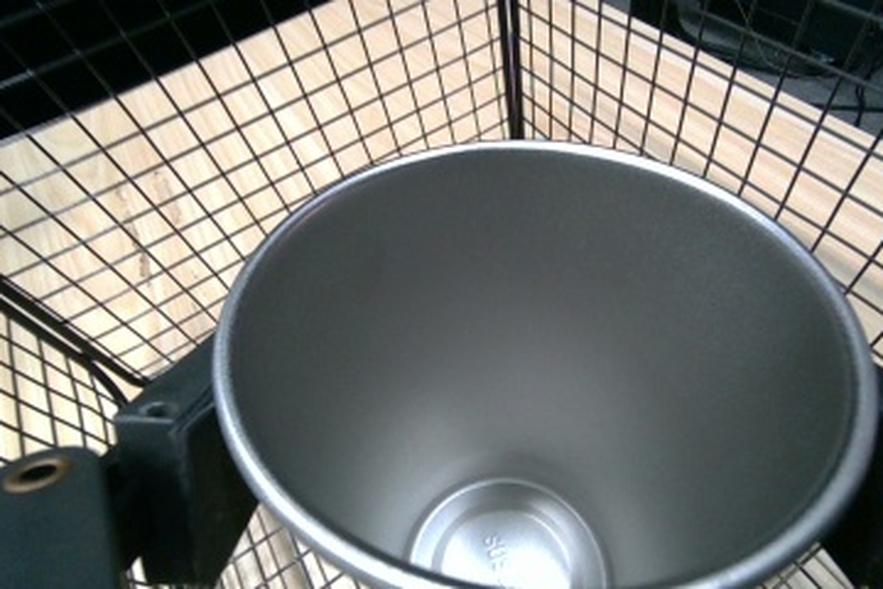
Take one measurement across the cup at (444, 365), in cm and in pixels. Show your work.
Physical span ≈ 8.1 cm
Opposite edges: (214, 365), (871, 365)
Span in the image = 871 - 214 = 657 px
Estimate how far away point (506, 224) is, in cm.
10.2
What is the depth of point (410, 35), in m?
0.375
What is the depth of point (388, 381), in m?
0.105
